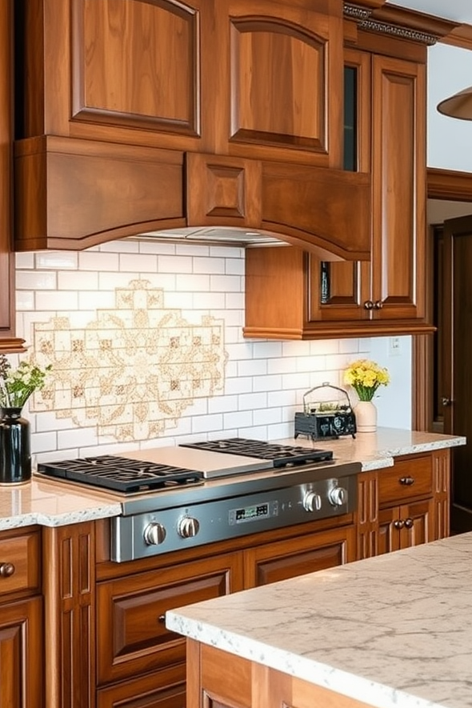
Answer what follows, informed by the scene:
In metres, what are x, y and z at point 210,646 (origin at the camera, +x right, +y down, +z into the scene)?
(-0.05, 0.53, 1.92)

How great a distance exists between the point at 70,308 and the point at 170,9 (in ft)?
3.49

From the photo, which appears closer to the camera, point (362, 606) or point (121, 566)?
point (362, 606)

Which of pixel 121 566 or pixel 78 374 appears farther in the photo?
pixel 78 374

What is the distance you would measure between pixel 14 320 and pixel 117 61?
0.87 meters

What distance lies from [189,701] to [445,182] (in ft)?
11.7

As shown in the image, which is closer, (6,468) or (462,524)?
(6,468)

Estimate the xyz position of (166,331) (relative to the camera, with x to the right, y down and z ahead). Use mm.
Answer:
(-266, -85, 4064)

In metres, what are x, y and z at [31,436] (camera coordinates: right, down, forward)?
(-0.70, 0.28, 3.67)

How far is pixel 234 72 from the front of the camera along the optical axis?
3.67 m

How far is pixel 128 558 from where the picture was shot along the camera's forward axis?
124 inches

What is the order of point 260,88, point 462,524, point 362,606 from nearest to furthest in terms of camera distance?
1. point 362,606
2. point 260,88
3. point 462,524

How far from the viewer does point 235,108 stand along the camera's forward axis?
3679mm

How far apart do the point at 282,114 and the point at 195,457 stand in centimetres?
128

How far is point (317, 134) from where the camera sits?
156 inches

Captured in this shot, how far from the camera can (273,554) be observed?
362cm

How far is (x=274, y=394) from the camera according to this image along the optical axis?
4526mm

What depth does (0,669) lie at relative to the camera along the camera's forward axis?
2.95 m

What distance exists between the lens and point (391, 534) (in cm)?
415

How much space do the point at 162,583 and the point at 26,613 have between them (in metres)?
0.47

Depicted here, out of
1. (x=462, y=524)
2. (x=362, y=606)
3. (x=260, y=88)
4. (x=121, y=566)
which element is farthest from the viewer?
(x=462, y=524)

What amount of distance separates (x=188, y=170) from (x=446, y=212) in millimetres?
3945

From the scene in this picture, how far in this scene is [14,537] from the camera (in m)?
2.95
